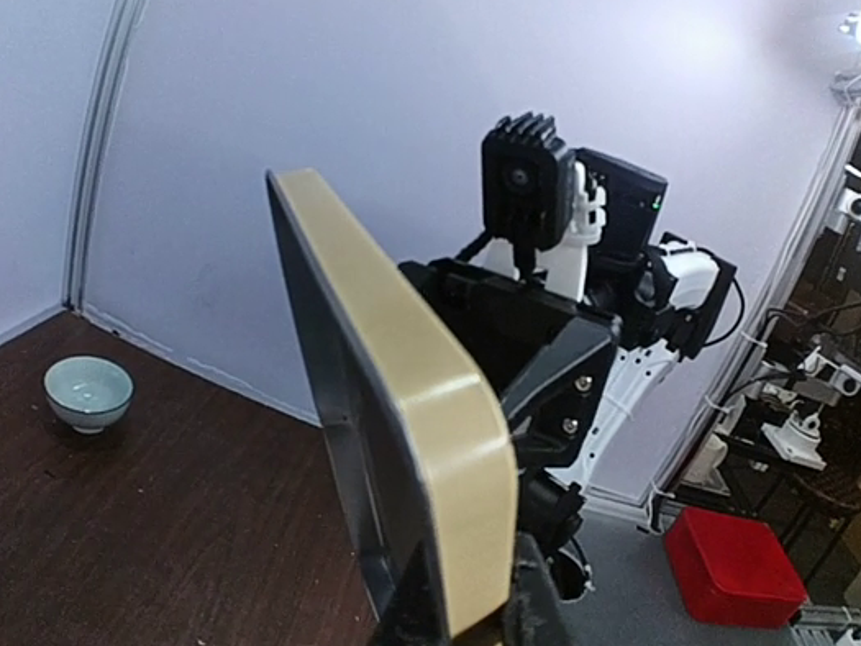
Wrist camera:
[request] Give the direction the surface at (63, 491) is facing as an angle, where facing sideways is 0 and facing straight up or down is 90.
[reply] 90°
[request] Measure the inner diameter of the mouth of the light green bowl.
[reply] 10.2 centimeters
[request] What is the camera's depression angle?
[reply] 22°
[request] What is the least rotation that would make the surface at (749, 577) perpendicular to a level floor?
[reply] 90°
